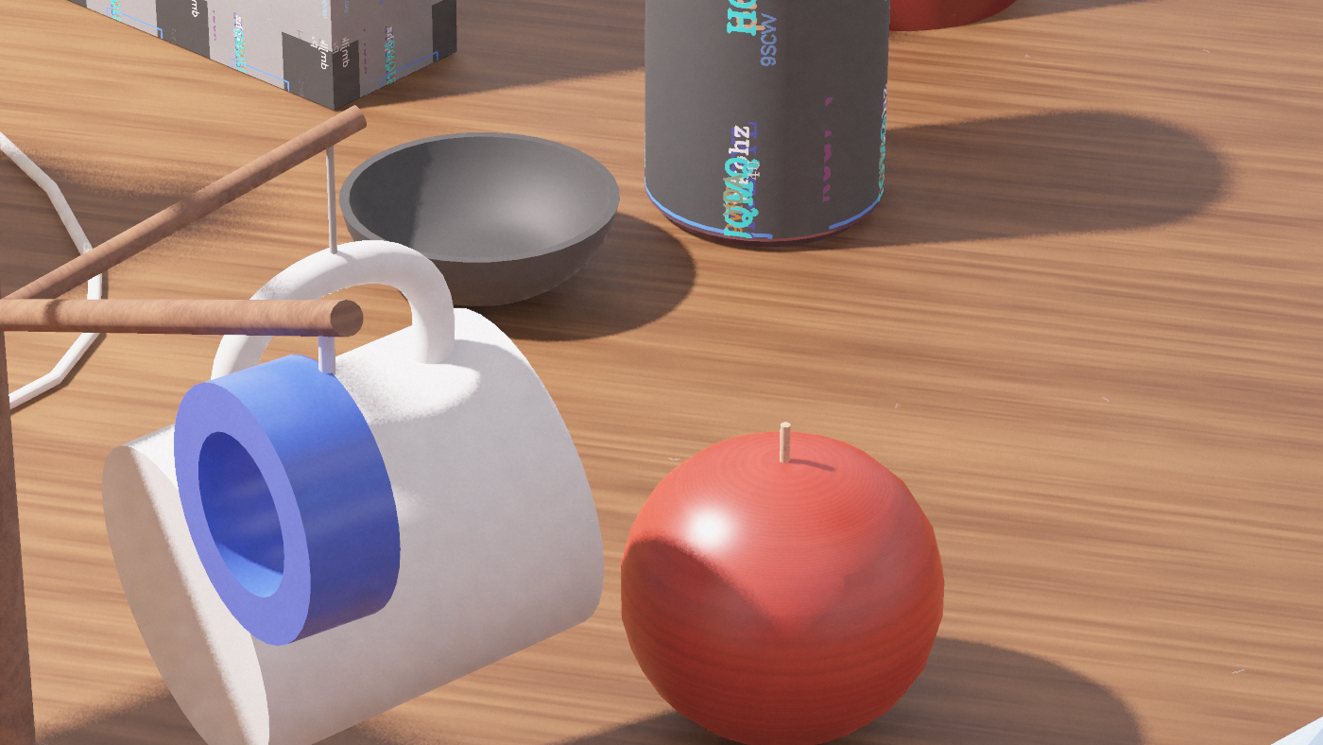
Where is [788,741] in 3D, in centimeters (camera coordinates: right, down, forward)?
(3.1, 9.1, 111.1)

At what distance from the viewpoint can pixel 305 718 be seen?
3.383 feet

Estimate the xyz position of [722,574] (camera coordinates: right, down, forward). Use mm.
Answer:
(15, 49, 1089)

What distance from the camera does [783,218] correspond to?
1354 mm

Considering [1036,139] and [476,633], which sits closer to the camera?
[476,633]

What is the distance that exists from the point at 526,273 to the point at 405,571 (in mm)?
285

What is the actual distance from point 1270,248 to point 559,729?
335 millimetres

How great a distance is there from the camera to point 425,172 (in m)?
1.36

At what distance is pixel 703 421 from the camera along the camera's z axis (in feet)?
4.17

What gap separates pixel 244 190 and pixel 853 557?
187 millimetres

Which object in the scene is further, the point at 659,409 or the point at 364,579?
the point at 659,409

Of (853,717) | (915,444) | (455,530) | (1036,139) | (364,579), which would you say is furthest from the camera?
(1036,139)

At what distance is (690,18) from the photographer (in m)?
1.33

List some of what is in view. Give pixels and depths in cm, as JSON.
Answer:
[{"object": "bowl", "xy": [486, 210], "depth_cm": 136.6}]

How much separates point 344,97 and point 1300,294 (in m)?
0.32

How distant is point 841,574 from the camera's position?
1088 millimetres

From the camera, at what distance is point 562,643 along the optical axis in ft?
3.85

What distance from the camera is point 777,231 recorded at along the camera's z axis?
135.6 centimetres
